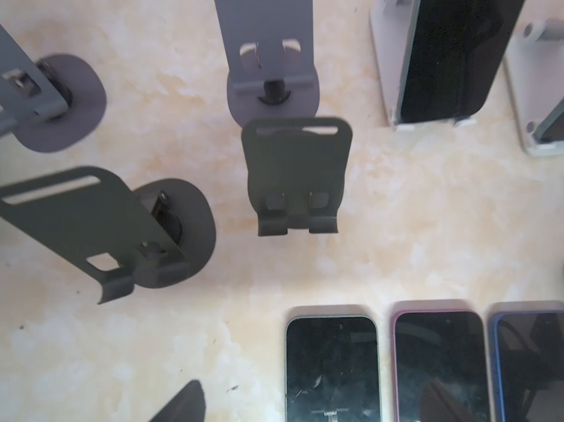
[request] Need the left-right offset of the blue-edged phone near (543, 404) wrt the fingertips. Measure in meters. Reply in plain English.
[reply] Laterally, the blue-edged phone near (543, 404) lies away from the gripper tips by 0.176 meters right.
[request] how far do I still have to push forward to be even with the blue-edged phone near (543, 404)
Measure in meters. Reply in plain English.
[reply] The along-axis distance from the fingertips to the blue-edged phone near (543, 404) works out to 0.069 meters.
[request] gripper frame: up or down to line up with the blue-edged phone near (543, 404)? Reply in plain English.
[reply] To aim directly at the blue-edged phone near (543, 404), the end effector must shift, in its own frame, down.
